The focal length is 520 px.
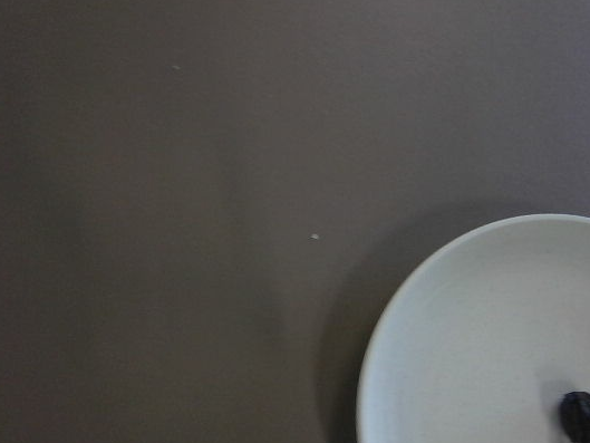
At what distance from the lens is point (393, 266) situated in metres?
0.281

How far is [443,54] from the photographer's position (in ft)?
0.986

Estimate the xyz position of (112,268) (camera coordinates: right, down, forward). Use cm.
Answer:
(-9.7, 2.5, 27.7)

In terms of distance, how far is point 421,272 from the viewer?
25.8 cm

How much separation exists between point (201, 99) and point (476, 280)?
17.9 centimetres

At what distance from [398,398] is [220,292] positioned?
10.7 cm

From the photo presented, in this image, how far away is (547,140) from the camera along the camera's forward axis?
295 mm

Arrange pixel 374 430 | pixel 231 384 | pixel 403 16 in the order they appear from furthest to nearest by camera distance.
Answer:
pixel 403 16 → pixel 231 384 → pixel 374 430

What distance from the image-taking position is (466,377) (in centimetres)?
26.5

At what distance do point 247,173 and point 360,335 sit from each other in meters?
0.107

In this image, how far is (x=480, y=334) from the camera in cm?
26.9

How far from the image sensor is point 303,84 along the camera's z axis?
295 mm

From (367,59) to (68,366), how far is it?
23.3 centimetres

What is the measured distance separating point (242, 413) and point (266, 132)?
0.151 meters

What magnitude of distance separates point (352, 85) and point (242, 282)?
127 millimetres

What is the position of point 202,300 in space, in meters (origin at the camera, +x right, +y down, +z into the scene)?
(-0.049, 0.042, 0.276)

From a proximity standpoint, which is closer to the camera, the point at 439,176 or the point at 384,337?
the point at 384,337

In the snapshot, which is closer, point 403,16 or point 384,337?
point 384,337

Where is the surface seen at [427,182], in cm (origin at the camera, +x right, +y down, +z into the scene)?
(7.4, -2.2, 28.9)

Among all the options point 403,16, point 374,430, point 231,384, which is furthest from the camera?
point 403,16

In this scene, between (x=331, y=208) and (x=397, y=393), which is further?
(x=331, y=208)

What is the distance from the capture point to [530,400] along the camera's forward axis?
26.4 centimetres

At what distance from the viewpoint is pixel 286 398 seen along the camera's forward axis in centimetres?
26.9
